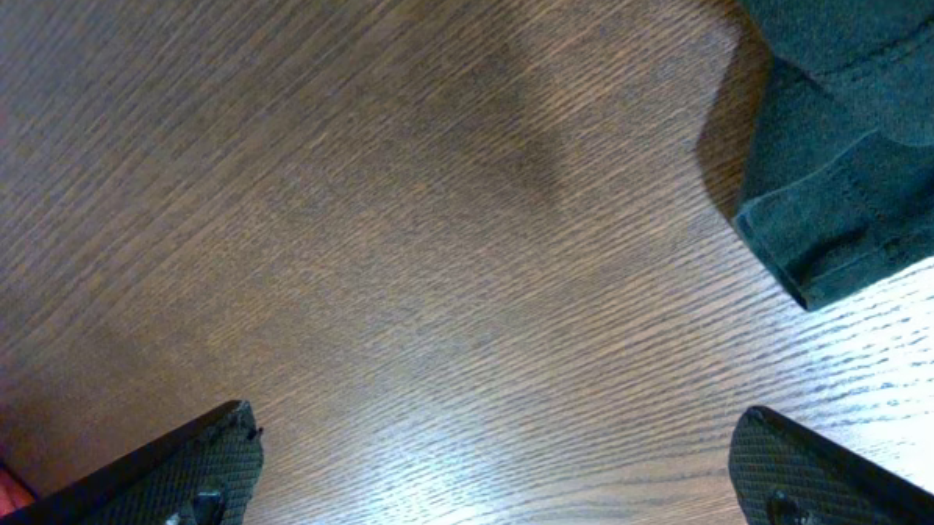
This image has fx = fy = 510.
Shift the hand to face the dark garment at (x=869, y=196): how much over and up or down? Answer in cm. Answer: Right by 9.2 cm, up by 3.1 cm.
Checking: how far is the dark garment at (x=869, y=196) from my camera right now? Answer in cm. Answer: About 12.3 cm.
